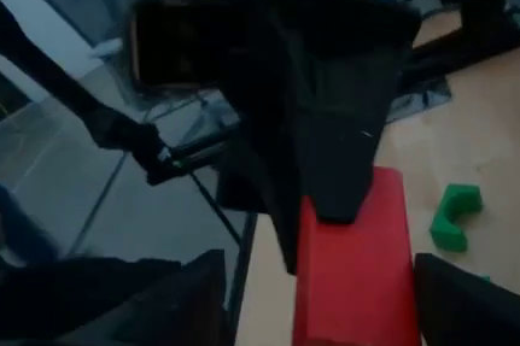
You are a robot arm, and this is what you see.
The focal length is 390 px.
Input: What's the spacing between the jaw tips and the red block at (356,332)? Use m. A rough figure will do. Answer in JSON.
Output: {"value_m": 0.02}
